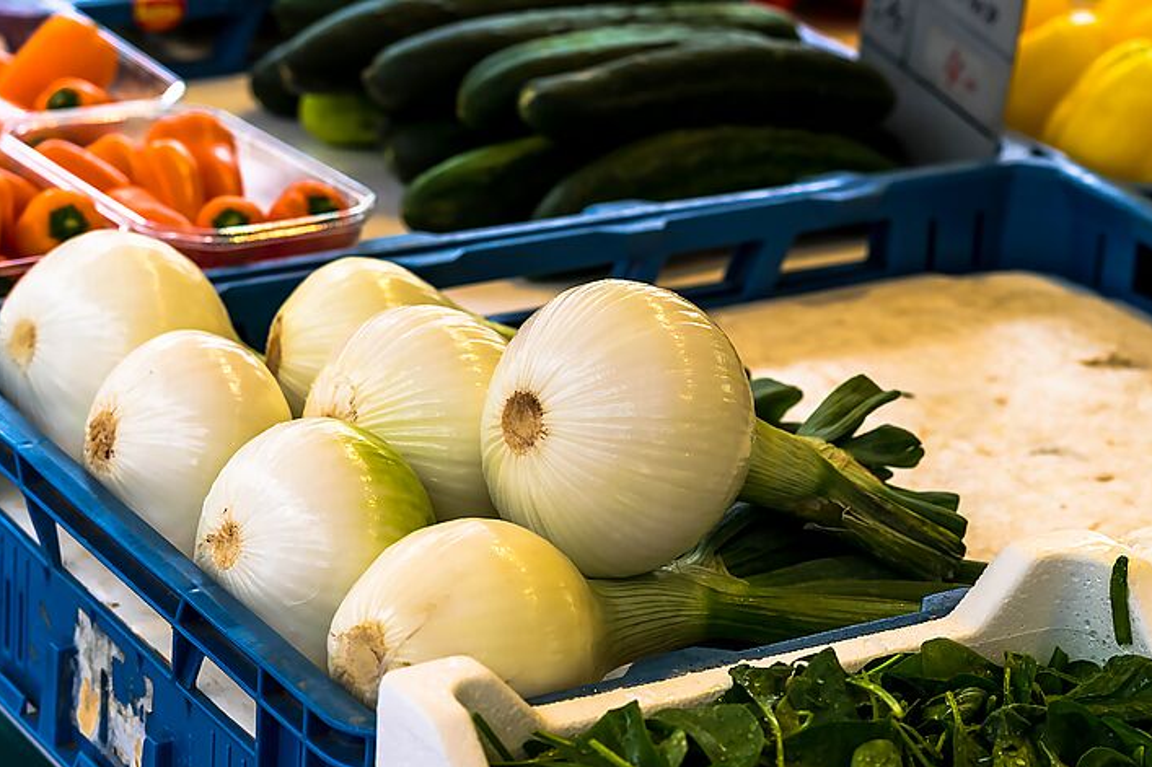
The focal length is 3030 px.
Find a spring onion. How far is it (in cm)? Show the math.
Location: (548, 611)
Edges: (338, 611), (910, 611)
Size in the image = 910 - 338 = 572 px
Physical size ≈ 20.4 cm
Depth = focal length · physical size / size in the image = 3030 · 20.4 / 572 = 108.1 cm
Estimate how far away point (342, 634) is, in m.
1.074
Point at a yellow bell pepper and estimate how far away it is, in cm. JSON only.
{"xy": [1121, 108], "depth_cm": 163.6}
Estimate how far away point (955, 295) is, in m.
1.602
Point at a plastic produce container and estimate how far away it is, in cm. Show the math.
Location: (258, 188)
Edges: (13, 129), (359, 233)
Size in the image = √((359 - 13)² + (233 - 129)²) = 361 px
Physical size ≈ 17.7 cm
Depth = focal length · physical size / size in the image = 3030 · 17.7 / 361 = 148.6 cm
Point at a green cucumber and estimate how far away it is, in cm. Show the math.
Location: (709, 165)
Edges: (543, 197), (892, 162)
Size in the image = √((892 - 543)² + (197 - 162)²) = 351 px
Physical size ≈ 19.3 cm
Depth = focal length · physical size / size in the image = 3030 · 19.3 / 351 = 166.6 cm
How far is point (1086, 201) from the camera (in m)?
1.614
